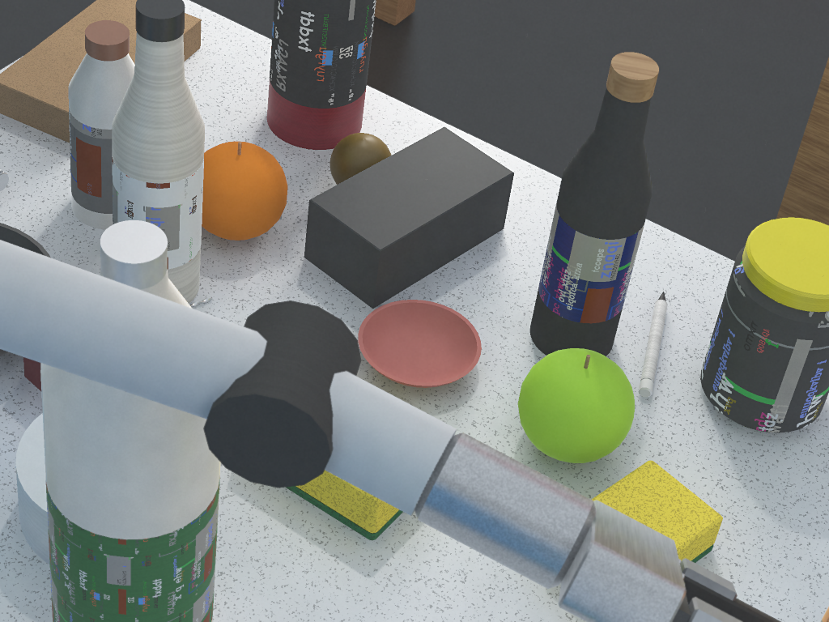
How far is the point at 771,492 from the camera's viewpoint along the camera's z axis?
1.15m

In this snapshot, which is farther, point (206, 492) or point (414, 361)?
point (414, 361)

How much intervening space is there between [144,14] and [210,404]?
432mm

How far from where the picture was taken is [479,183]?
126.2 centimetres

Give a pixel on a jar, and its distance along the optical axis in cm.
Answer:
(773, 330), 112.0 cm

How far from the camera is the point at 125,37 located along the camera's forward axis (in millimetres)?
1179

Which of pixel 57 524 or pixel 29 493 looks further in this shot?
pixel 29 493

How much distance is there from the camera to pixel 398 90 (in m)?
2.89

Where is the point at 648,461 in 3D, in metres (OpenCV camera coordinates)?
(0.149, 0.096, 1.111)

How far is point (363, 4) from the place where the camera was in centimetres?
128.5

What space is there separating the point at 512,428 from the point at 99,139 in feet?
1.15

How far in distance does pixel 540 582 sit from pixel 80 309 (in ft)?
0.70

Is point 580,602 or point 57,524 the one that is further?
point 57,524

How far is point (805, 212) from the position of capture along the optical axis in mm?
2577

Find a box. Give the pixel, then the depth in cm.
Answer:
(407,215), 122.6 cm

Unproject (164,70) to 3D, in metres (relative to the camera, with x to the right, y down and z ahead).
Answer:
(-0.156, -0.150, 1.087)

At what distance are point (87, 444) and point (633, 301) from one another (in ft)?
1.82

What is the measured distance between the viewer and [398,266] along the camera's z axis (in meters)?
1.23

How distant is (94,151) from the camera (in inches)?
47.92
